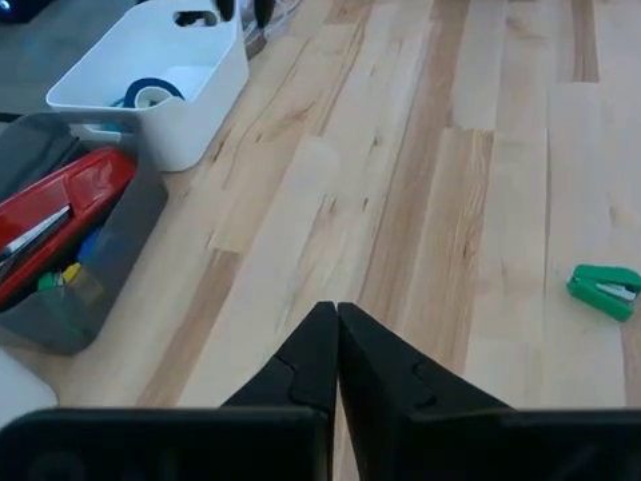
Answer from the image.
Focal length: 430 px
Judging from the image, how far is point (556, 214) from the red stapler @ (35, 227) (centimetres)? 41.1 centimetres
Could you check if point (206, 247) is closer to the camera than 20 centimetres? no
Given point (510, 124) and the red stapler @ (35, 227), return the one closer to the camera. the red stapler @ (35, 227)
I'd like the distance from the camera to point (86, 311). In centimetres, please. 30.5 centimetres
How far is point (580, 38) from me, looking through this camera (centimetres)? 46.8 centimetres
How far is point (510, 124) from point (580, 38) (centimetres)? 16.1 centimetres
Does point (634, 246) sit beyond the 10 centimetres mark from the camera? yes
At what distance from the camera does point (556, 214) appear (centimetres)? 33.7 centimetres
